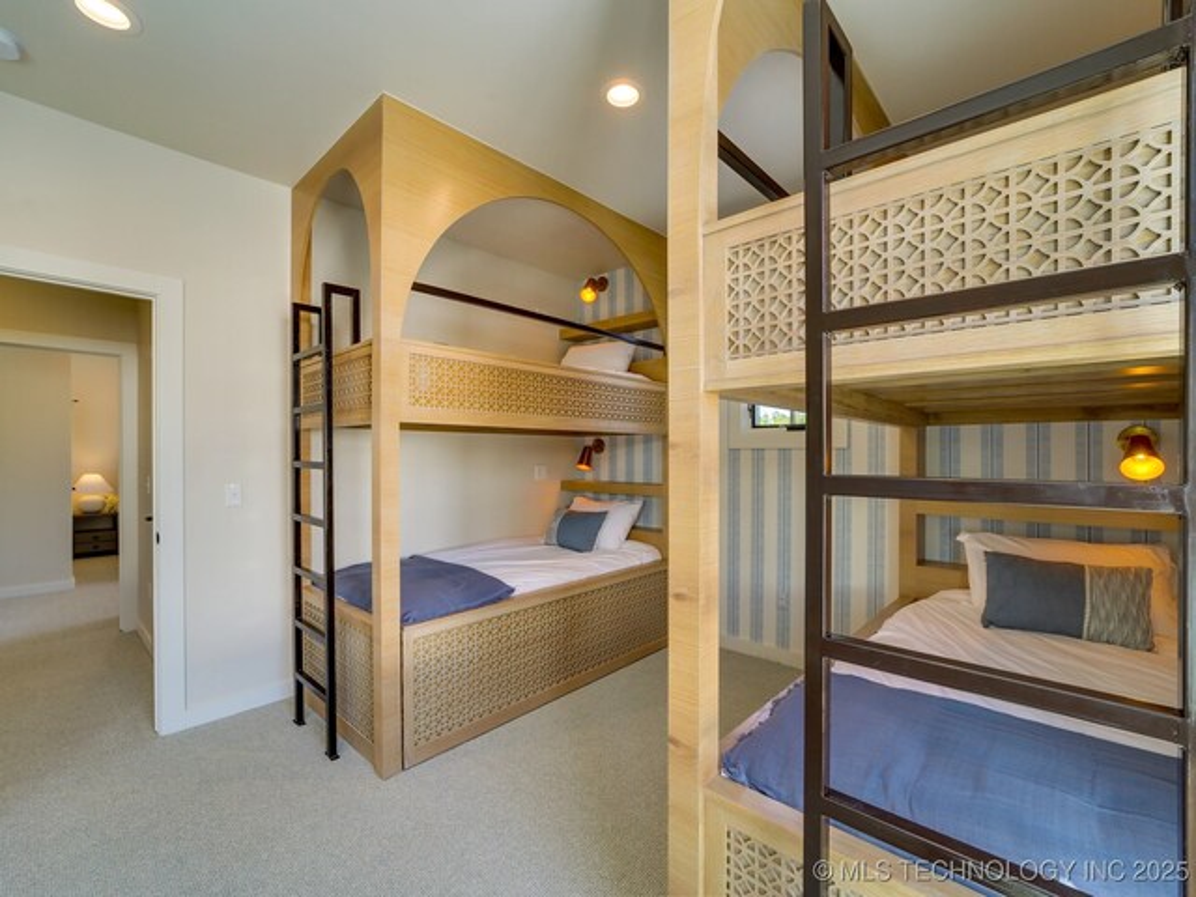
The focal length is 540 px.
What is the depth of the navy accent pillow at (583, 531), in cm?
383.4
